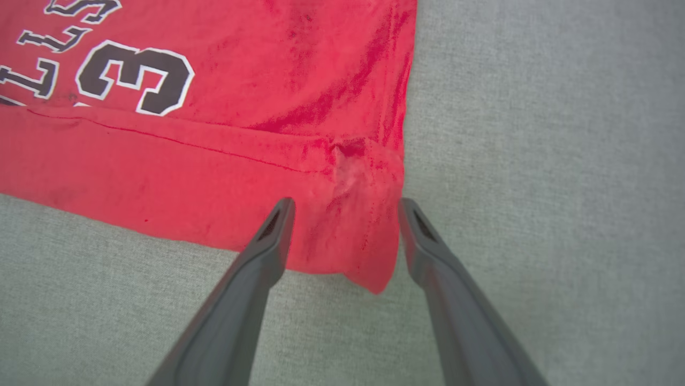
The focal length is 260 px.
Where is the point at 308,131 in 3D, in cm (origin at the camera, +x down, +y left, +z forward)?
(-3.5, 1.9, 15.6)

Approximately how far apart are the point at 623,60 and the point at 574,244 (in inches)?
5.46

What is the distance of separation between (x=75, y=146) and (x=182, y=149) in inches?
2.90

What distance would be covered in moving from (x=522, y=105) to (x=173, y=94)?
0.222 metres

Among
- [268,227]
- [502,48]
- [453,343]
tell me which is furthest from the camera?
[502,48]

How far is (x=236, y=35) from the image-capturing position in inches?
6.86

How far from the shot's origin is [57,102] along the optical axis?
17.1 cm

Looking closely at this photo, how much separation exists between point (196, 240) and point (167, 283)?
32 millimetres

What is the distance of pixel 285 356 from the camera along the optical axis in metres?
0.144

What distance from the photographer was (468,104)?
16.3 cm

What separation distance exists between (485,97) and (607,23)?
0.400 feet

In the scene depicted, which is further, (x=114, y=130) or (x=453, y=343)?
(x=114, y=130)

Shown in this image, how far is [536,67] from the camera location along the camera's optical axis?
0.168 m

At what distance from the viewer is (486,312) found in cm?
6.3

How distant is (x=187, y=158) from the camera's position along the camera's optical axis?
0.153 metres

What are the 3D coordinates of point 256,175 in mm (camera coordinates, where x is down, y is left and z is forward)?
(-9, 48, 149)

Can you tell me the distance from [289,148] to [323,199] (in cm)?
3.7

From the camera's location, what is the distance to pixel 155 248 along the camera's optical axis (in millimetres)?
154

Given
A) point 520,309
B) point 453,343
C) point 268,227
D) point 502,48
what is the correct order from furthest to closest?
point 502,48
point 520,309
point 268,227
point 453,343

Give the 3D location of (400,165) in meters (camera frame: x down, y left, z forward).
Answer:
(-0.014, -0.033, 0.146)

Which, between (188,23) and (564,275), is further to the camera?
(188,23)

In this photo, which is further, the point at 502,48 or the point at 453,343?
the point at 502,48

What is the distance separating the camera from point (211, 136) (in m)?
0.154
